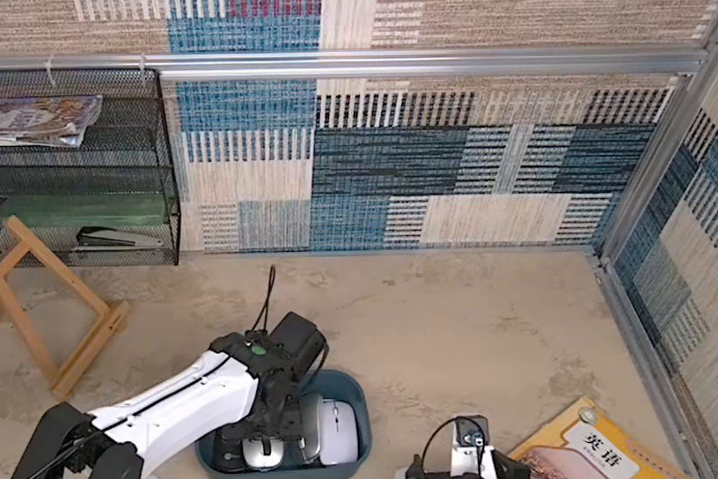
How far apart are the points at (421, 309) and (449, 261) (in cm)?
12.8
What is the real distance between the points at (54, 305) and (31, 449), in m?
0.677
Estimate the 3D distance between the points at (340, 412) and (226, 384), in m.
0.397
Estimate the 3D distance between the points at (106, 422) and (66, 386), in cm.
48.3
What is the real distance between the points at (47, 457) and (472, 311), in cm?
84.0
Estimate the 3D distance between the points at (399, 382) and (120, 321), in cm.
45.5
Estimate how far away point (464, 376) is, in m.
1.041
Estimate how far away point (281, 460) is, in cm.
90.5
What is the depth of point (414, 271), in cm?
119.8
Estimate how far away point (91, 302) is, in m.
1.062
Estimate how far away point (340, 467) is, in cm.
95.4
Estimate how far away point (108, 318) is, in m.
1.076
